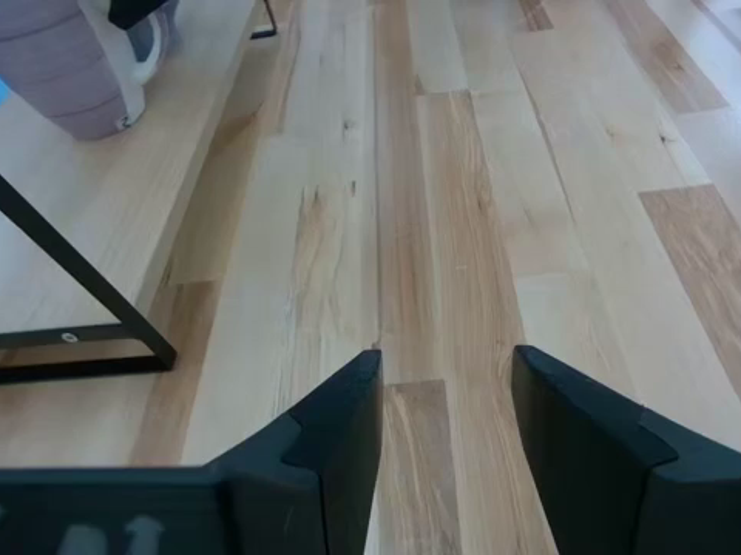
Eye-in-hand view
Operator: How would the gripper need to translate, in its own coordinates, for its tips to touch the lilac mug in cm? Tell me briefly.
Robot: Move 21.9 centimetres left, 8.9 centimetres up and 22.8 centimetres forward.
